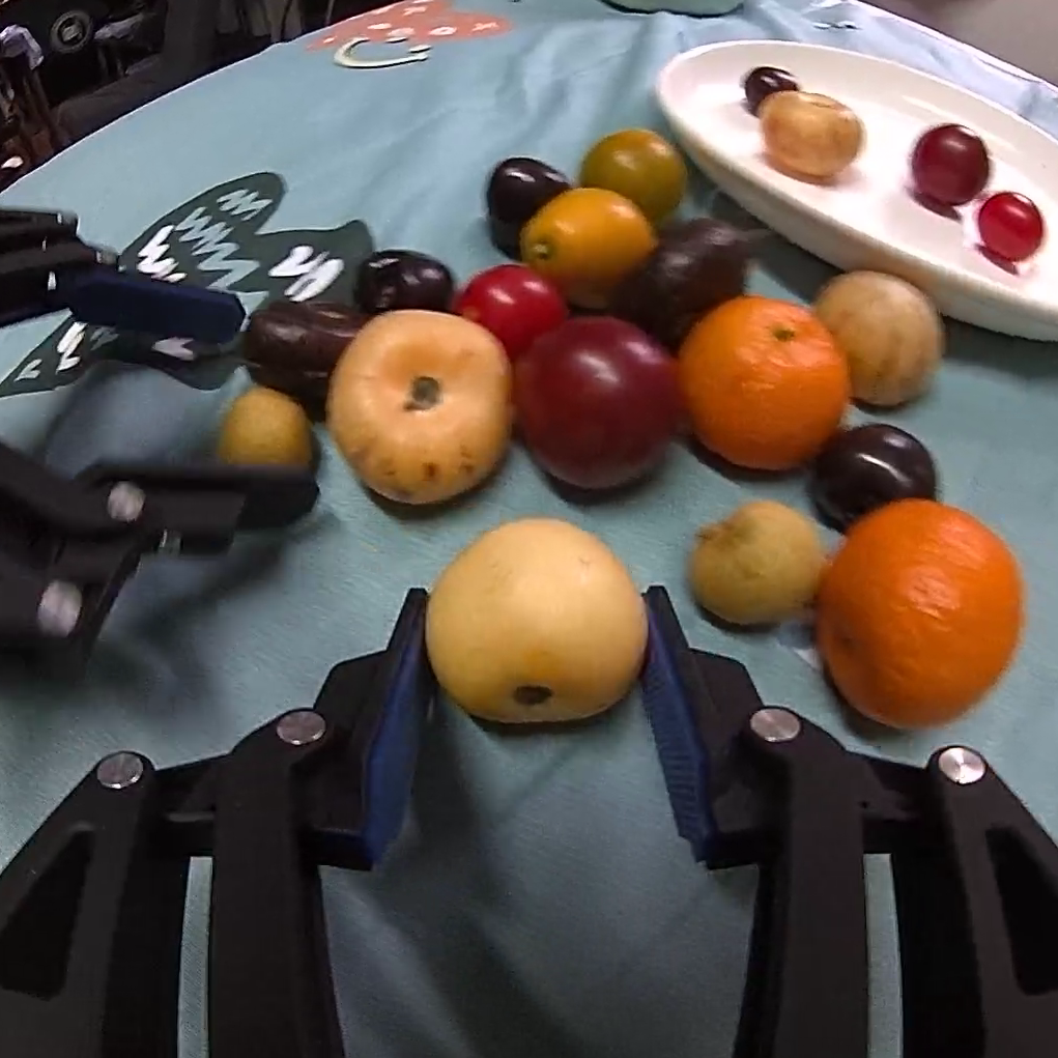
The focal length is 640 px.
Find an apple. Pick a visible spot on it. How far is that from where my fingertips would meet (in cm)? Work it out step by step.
Where the fingertips would meet: pixel (547, 620), depth ≈ 12.9 cm
Apple: pixel (598, 397), depth ≈ 13.6 cm
Forward = object depth - fingertip depth = 13.6 - 12.9 = 0.7 cm
Right of the fingertips ≈ 1.1 cm
Down from the fingertips ≈ -4.7 cm
Total distance = √(forward² + right² + down²) = √(0.7² + 1.1² + (-4.7)²) = 4.9 cm
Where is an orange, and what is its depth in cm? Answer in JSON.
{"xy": [920, 593], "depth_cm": 9.6}
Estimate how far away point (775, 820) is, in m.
0.061
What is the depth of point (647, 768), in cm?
11.3
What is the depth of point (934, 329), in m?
0.155
